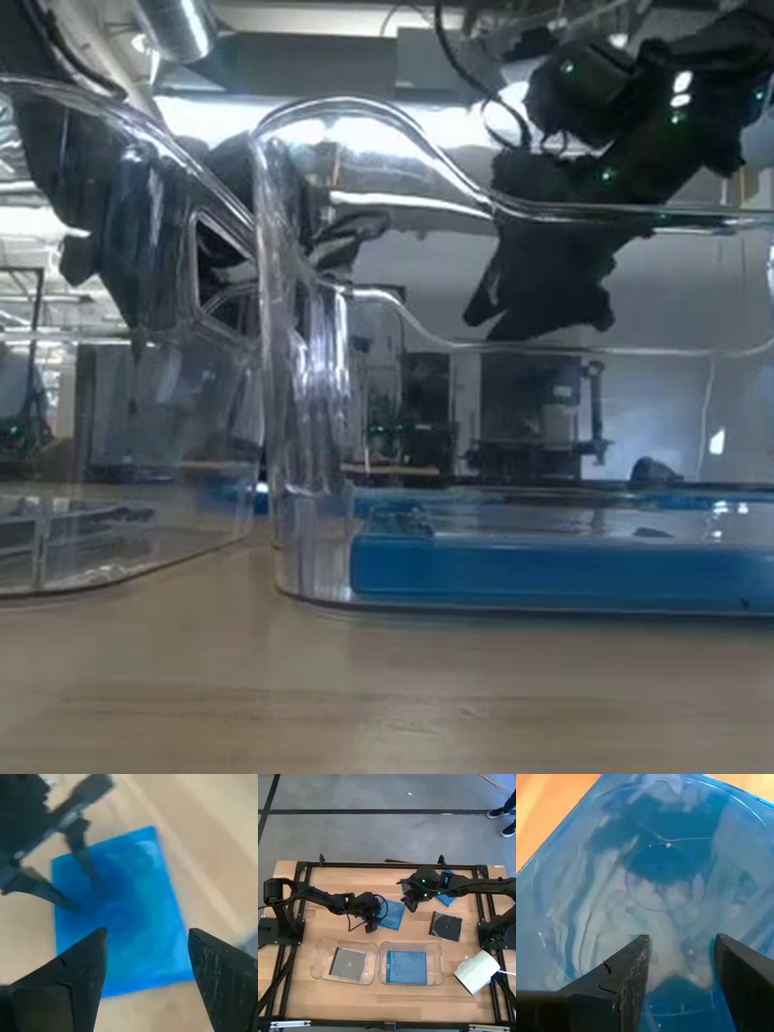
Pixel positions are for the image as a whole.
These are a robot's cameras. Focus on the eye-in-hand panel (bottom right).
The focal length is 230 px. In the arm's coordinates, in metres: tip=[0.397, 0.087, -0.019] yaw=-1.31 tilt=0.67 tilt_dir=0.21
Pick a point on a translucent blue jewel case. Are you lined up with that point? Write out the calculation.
Translucent blue jewel case: at (660, 867)
Where the gripper would land if lowered vertically: (674, 950)
Offset right in the picture ≈ -0.007 m
Offset up in the picture ≈ 0.045 m
Picture right, in the arm's axes = (cos(yaw), sin(yaw)) = (cos(-1.31), sin(-1.31)) = (0.258, -0.966)
Picture up, in the arm's axes = (-sin(yaw), cos(yaw)) = (0.966, 0.258)
Move = offset right · picture right + offset up · picture up = -0.007 · (0.258, -0.966) + 0.045 · (0.966, 0.258) = (0.042, 0.018) m
Target = tip + move = (0.397, 0.087) + (0.042, 0.018) = (0.439, 0.105) m
Distance to move = √(0.042² + 0.018²) = 0.046 m
Lined up (within 0.02 m)? 0.046 ≥ 0.02, so no
